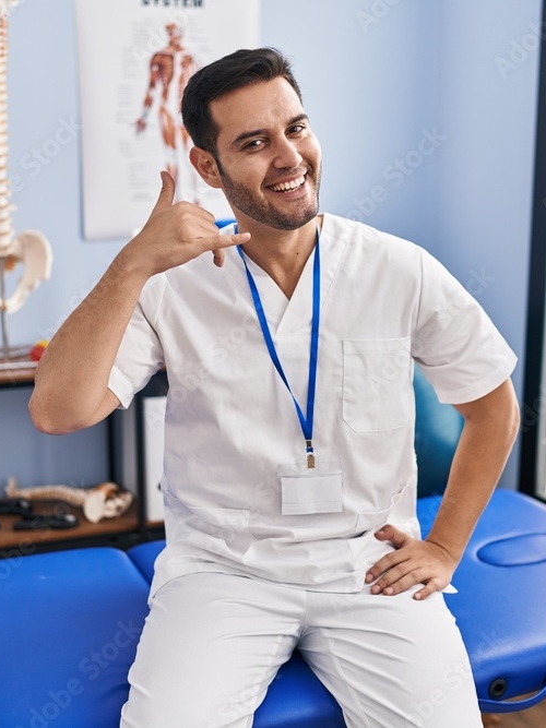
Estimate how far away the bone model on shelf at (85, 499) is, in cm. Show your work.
Edges: (5, 496), (132, 501)
Physical size ~ 38.6 cm
Apparent size = sqrt((132 - 5)**2 + (501 - 496)**2) = 127 px
Focal length ~ 1000 px
Distance = focal length * physical size / apparent size = 1000 * 38.6 / 127 = 303.9 cm
